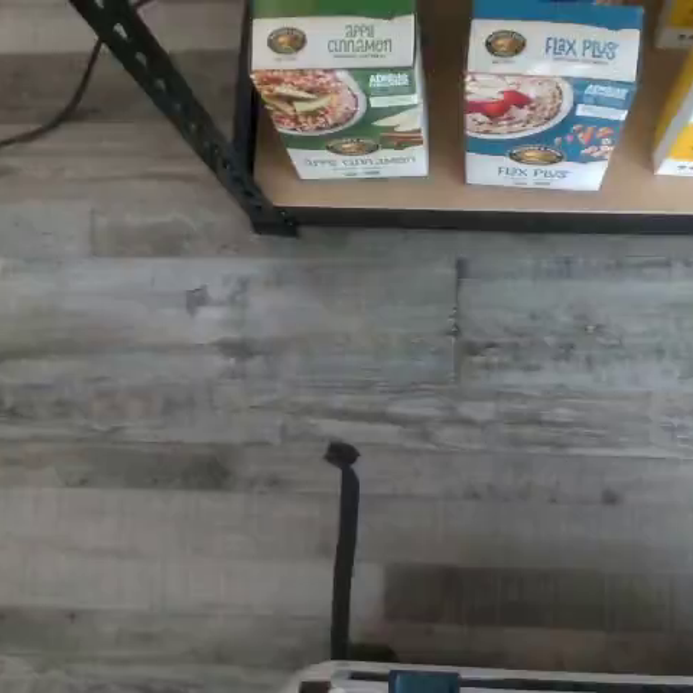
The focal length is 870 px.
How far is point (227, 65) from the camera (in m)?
0.96
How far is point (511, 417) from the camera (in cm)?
87.7
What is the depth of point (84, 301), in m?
0.94
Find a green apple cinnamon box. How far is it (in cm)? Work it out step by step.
Location: (335, 64)
Endpoints: (257, 89), (423, 89)
Apparent size = 423 − 257 = 166 px
Real size ≈ 12.8 cm
Distance from the camera = focal length × real size / apparent size = 870 × 12.8 / 166 = 67.1 cm
